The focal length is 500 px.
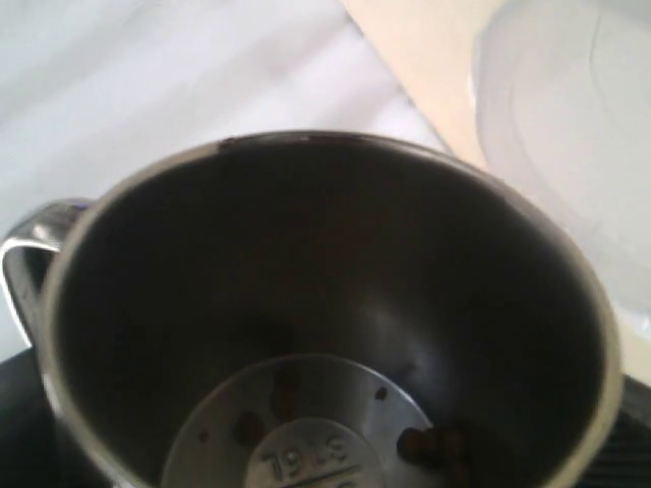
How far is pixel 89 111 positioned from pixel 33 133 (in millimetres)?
62

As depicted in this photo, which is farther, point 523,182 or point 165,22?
point 165,22

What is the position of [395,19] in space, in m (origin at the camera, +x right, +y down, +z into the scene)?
(0.068, -0.193, 0.482)

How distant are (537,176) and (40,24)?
0.594 m

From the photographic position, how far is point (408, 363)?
0.368 ft

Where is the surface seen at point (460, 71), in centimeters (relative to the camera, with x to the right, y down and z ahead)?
(11.9, -13.1, 44.0)

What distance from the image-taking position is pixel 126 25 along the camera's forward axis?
56.1 centimetres

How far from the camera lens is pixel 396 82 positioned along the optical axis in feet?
1.830

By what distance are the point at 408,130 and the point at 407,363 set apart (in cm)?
46.3

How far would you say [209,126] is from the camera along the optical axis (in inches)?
21.46

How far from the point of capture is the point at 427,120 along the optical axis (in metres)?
0.553

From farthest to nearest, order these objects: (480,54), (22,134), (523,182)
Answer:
1. (22,134)
2. (480,54)
3. (523,182)

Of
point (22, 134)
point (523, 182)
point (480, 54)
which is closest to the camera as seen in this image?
point (523, 182)

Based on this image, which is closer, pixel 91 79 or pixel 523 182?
pixel 523 182

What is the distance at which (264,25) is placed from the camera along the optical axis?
56.5cm

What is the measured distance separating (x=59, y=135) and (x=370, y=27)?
0.350m

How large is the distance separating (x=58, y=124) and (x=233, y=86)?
0.622 feet

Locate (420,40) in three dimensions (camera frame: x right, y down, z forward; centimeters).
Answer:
(8.9, -16.7, 46.4)

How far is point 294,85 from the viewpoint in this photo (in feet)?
1.821

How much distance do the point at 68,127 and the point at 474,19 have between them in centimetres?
42.1

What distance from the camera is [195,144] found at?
1.776 feet

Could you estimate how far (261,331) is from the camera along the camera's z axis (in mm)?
118

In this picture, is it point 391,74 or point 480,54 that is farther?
point 391,74
